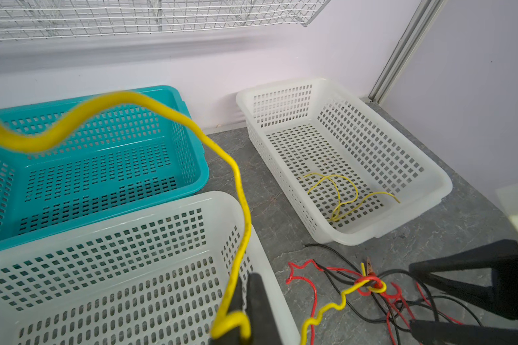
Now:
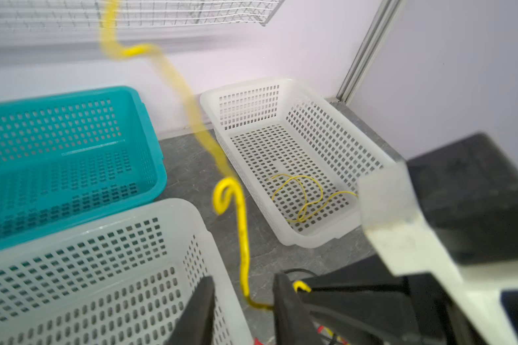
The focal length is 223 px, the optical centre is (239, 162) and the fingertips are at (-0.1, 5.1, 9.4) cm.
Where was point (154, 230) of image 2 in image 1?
[197, 220]
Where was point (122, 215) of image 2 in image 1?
[171, 204]
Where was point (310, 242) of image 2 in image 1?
[350, 240]
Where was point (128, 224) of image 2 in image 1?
[175, 213]
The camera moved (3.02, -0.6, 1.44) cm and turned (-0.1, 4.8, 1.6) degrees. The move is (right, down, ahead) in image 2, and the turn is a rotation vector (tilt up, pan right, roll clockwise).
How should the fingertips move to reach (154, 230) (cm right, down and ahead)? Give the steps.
In image 1: (197, 220)
Lens distortion: small
Corrected for the turn = (197, 220) rotated by (0.1, -4.8, -1.6) degrees = (179, 222)
Shift in x = 179 - 154 = 25 px
Pixels from centre = 179 - 239 = -60 px
Depth = (focal length * move right - pixels from centre * move ahead) / shift = (223 * 3.02 - (-60) * 1.44) / 25 = (673.46 - (-86.4)) / 25 = 759.86 / 25 = 30.4 cm
Right of the camera: about -11.6 cm
Down from the camera: about 8.7 cm
From the fingertips = (right, down, depth) - fingertips = (-11.6, 8.7, 30.4) - (-0.1, 5.1, 9.4) = (-11.5, 3.6, 21.0) cm
Is that point where the fingertips would close? no
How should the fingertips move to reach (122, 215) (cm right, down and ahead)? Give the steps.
In image 1: (171, 204)
Lens distortion: small
Corrected for the turn = (171, 204) rotated by (0.1, -4.8, -1.6) degrees = (151, 207)
Shift in x = 151 - 122 = 29 px
Pixels from centre = 151 - 239 = -88 px
Depth = (focal length * move right - pixels from centre * move ahead) / shift = (223 * 3.02 - (-88) * 1.44) / 29 = (673.46 - (-126.72)) / 29 = 800.18 / 29 = 27.6 cm
Right of the camera: about -14.6 cm
Down from the camera: about 6.1 cm
From the fingertips = (right, down, depth) - fingertips = (-14.6, 6.1, 27.6) - (-0.1, 5.1, 9.4) = (-14.5, 1.0, 18.2) cm
Is that point where the fingertips would close? no
